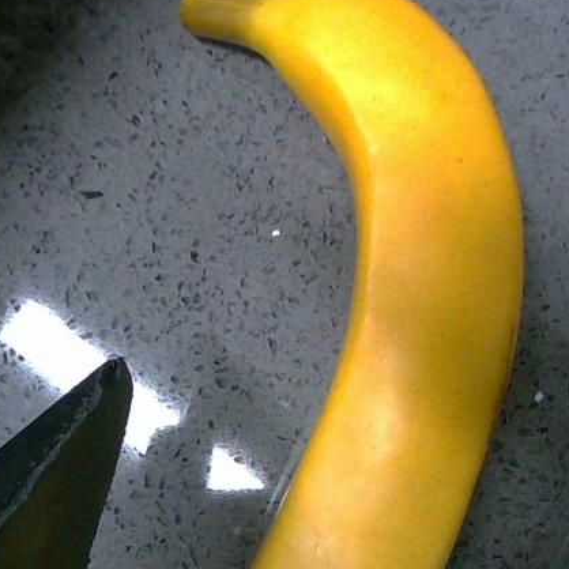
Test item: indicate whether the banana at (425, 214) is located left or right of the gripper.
Looks like right.
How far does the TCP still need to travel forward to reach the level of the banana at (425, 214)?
2.5 centimetres forward.
